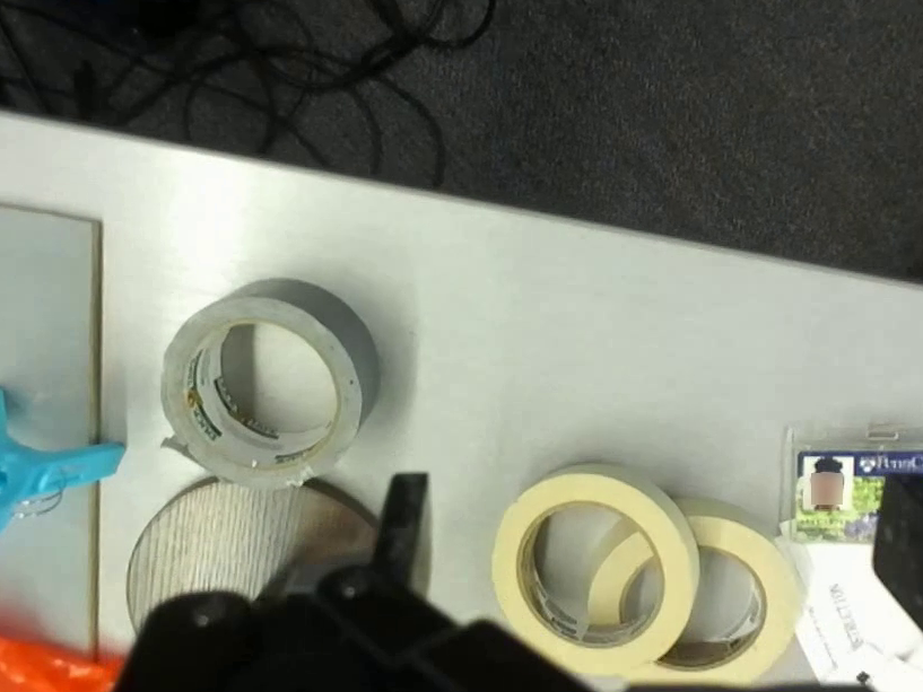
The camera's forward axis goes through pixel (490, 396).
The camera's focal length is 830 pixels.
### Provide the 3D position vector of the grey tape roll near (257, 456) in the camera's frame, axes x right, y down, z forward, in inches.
(-4.9, 1.3, 17.5)

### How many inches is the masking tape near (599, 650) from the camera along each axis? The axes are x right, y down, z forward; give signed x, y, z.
(2.4, 5.6, 18.0)

